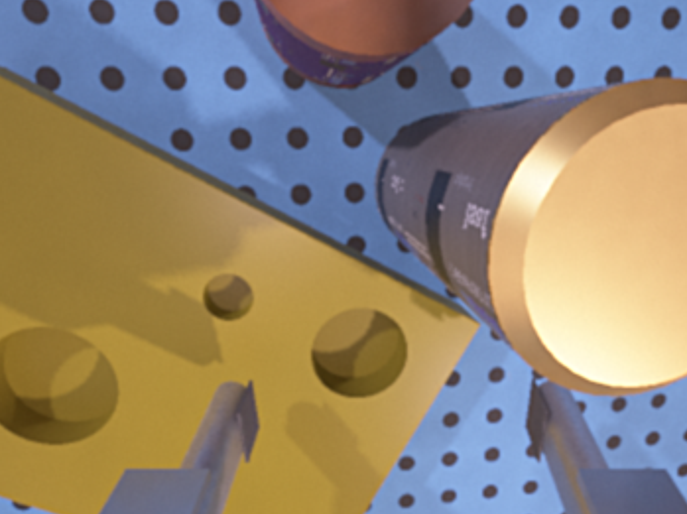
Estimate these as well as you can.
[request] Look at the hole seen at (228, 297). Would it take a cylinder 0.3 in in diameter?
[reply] Yes
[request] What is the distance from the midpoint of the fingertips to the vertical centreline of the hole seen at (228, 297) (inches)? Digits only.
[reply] 2.4
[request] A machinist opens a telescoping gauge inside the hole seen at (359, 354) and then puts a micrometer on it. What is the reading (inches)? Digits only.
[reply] 1.5
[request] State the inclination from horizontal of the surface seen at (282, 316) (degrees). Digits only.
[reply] 0
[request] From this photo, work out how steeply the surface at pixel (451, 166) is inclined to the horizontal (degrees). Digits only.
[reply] 90
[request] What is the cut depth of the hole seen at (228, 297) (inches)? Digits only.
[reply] 0.5
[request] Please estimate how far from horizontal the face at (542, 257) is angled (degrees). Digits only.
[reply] 0
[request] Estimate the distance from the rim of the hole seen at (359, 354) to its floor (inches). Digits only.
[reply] 0.7
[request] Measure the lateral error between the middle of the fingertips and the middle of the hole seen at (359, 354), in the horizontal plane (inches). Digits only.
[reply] 0.3
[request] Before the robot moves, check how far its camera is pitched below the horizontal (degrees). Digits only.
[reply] 77
